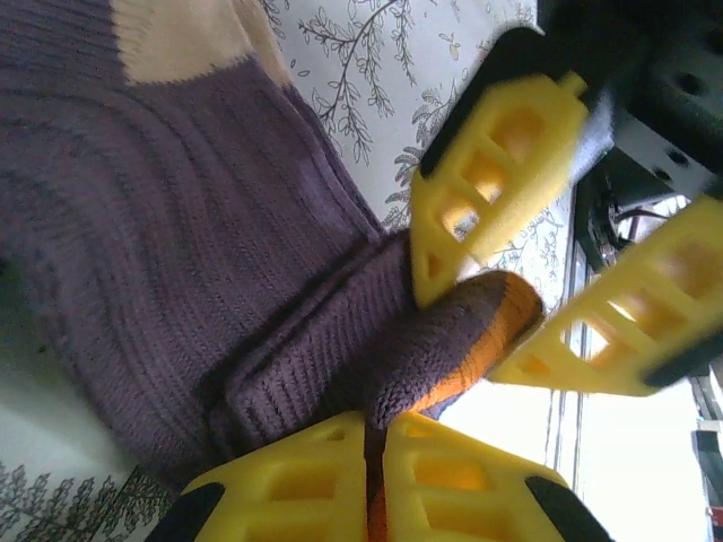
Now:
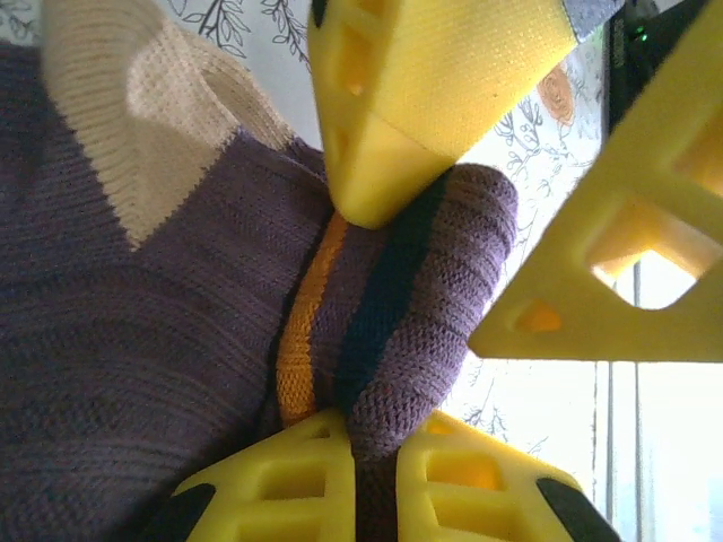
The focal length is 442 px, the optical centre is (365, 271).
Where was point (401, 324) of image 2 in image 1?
moved
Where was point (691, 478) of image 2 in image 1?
[610, 503]
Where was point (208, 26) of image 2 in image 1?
[364, 32]
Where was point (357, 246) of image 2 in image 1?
moved
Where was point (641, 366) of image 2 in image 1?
[582, 394]
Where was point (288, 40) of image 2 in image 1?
[402, 60]
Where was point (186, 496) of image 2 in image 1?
on the gripper
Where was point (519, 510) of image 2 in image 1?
on the gripper
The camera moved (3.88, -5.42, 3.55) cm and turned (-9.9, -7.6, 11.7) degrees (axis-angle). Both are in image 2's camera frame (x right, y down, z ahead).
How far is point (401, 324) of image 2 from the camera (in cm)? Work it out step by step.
Match in image 1: it moved, so can't triangulate
Estimated depth ~ 8.0 cm
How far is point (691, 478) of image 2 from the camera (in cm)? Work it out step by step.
Match in image 1: (610, 503)
Lens distortion: small
With the camera's turn undone = (610, 503) rotated by (9.9, 7.6, -11.7) degrees = (710, 369)
Parallax in y = 369 - 478 = -109 px
Pixels from centre = 369 - 271 = 98 px
Depth = (focal length * move down - pixels from centre * move ahead) / parallax = (442 * (-5.42) - 98 * 3.55) / (-109) = (-2395.64 - 347.9) / (-109) = -2743.54 / (-109) = 25.2 cm
